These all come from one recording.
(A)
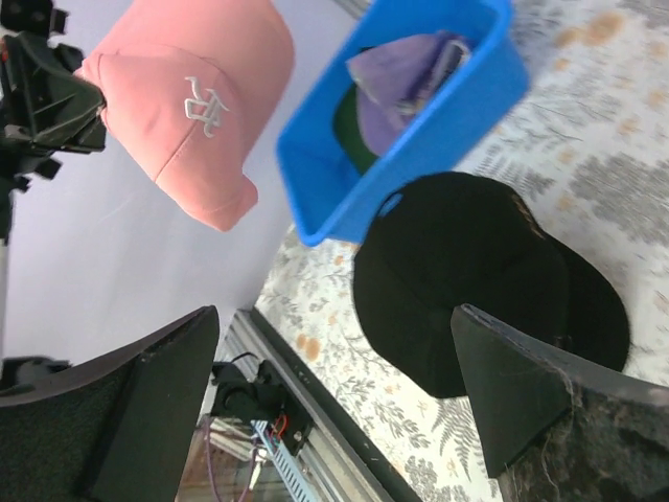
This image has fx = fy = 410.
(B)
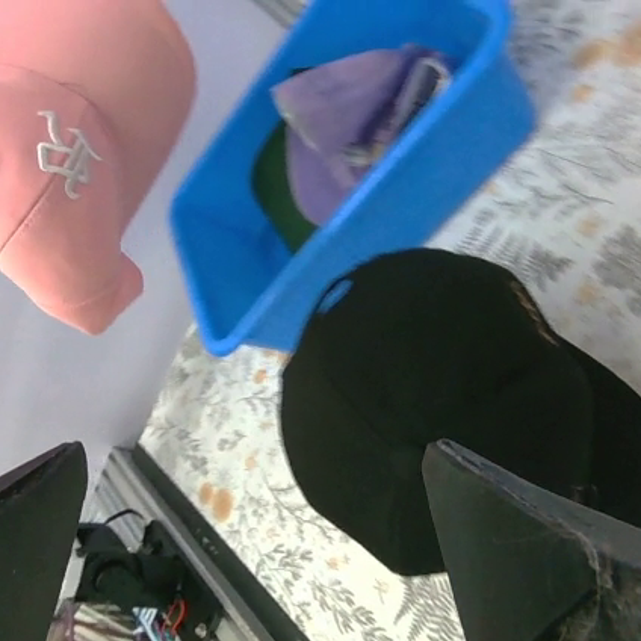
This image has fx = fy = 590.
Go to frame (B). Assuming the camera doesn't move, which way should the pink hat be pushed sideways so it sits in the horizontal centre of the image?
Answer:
right
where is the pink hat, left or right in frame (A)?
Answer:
left
